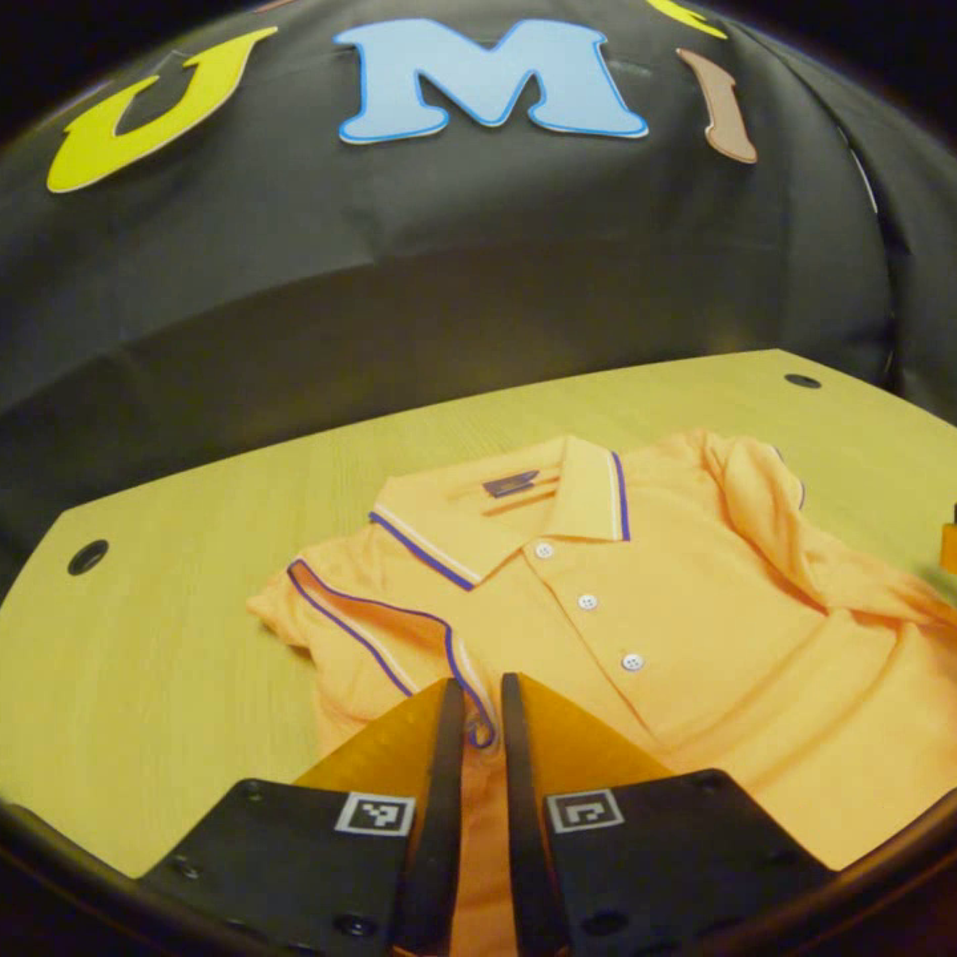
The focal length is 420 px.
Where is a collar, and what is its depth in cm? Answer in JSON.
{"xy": [429, 516], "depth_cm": 29.4}
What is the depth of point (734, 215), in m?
0.457
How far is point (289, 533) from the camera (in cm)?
31.0
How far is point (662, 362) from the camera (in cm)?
58.8
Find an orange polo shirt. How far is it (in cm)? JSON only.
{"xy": [630, 576], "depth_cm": 22.1}
